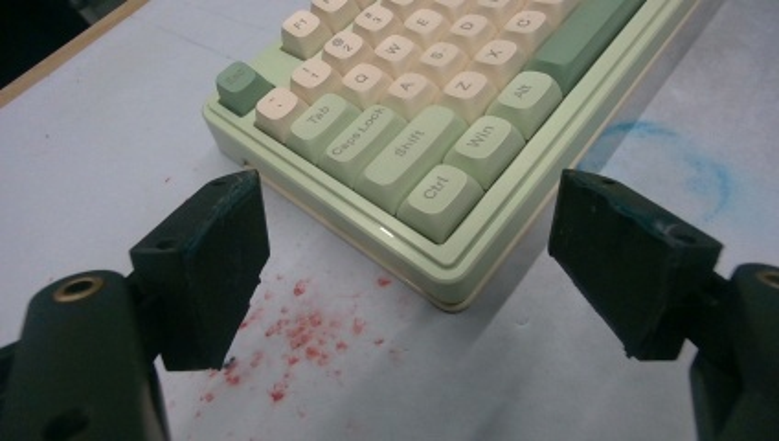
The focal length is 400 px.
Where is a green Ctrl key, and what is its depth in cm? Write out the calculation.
Position in the image: (440, 195)
Edges: (416, 230), (464, 173)
Size in the image = sqrt((464 - 416)**2 + (230 - 173)**2) = 75 px
Actual size ~ 2.3 cm
Depth = focal length * actual size / size in the image = 400 * 2.3 / 75 = 12.3 cm
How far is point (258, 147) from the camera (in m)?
0.15
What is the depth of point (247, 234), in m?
0.09
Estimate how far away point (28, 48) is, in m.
1.24
